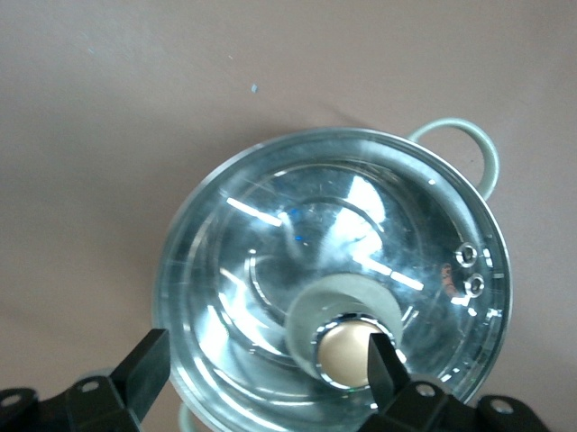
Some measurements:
depth of point (107, 356) relative to point (390, 150), how much more
Use a full sentence.
Subtracting the depth of point (390, 150) from that of point (107, 356) gives 154 mm.
what is distance of point (267, 130) to the camera
Tell me briefly.
The z-distance from the camera to point (267, 130) is 345 mm.
How far into the scene is point (370, 118), counting from the camera? Tell me briefly.
The camera sees point (370, 118) at a depth of 347 mm.
From this vantage point, how far off is point (375, 39)? Tell me briefly.
The scene depth at point (375, 39) is 336 mm.
From this vantage point, how far off is point (401, 42)? Tell me briefly.
The distance from the camera to point (401, 42) is 338 mm.
Give me the range from the camera to point (67, 355). Tell me briefly.
The scene depth at point (67, 355) is 373 mm.
